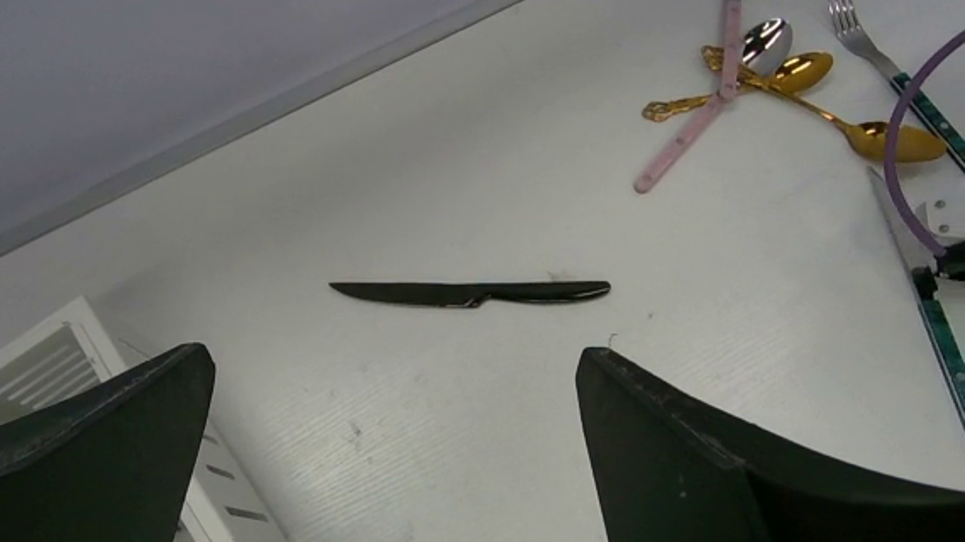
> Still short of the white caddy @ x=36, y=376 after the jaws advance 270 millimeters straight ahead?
no
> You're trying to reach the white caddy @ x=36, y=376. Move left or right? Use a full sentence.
Aligning the TCP with the white caddy @ x=36, y=376 requires a shift to the left.
